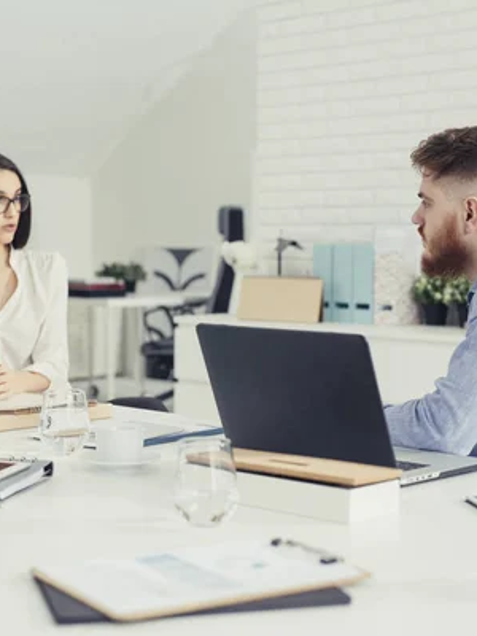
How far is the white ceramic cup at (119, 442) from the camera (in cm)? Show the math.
Endpoints: (95, 444), (143, 444)
Physical size ≈ 8.4 cm
Size in the image = 143 - 95 = 48 px
Focal length ≈ 1210 px
Depth = focal length · physical size / size in the image = 1210 · 8.4 / 48 = 211.8 cm
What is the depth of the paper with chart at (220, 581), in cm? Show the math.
Endpoints: (34, 571), (367, 575)
Physical size ≈ 36.5 cm
Size in the image = √((367 - 34)² + (575 - 571)²) = 333 px
Depth = focal length · physical size / size in the image = 1210 · 36.5 / 333 = 132.6 cm
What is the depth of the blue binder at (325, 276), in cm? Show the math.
Endpoints: (325, 243), (324, 320)
Physical size ≈ 31.6 cm
Size in the image = √((325 - 324)² + (320 - 243)²) = 77 px
Depth = focal length · physical size / size in the image = 1210 · 31.6 / 77 = 496.6 cm
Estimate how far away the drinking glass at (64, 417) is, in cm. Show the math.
Endpoints: (65, 386), (65, 456)
Physical size ≈ 12.5 cm
Size in the image = 456 - 386 = 70 px
Depth = focal length · physical size / size in the image = 1210 · 12.5 / 70 = 216.1 cm
